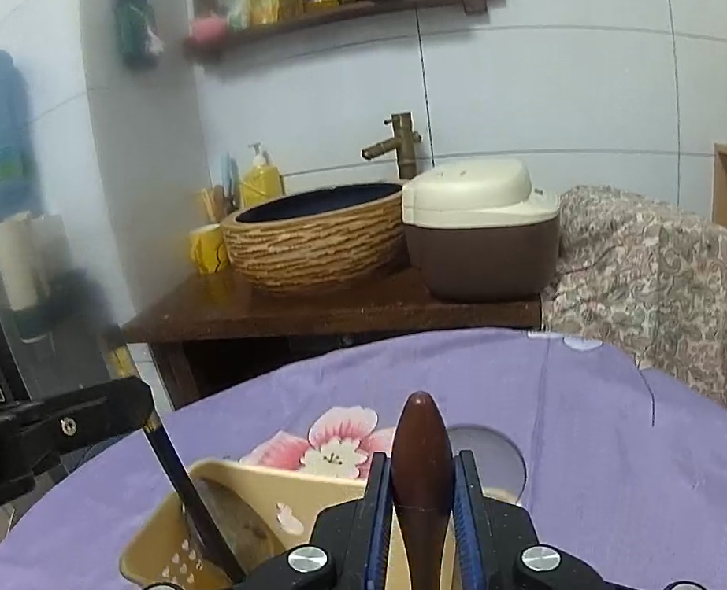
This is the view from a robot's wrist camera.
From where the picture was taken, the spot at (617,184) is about 39.3 inches away.
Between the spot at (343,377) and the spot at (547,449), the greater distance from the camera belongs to the spot at (343,377).
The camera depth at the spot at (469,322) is 27.6 inches.
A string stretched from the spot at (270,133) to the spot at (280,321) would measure 23.0 inches.
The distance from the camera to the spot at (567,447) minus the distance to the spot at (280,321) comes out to -16.8 inches.
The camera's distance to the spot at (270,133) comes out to 45.3 inches.
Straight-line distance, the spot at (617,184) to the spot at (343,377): 33.4 inches.
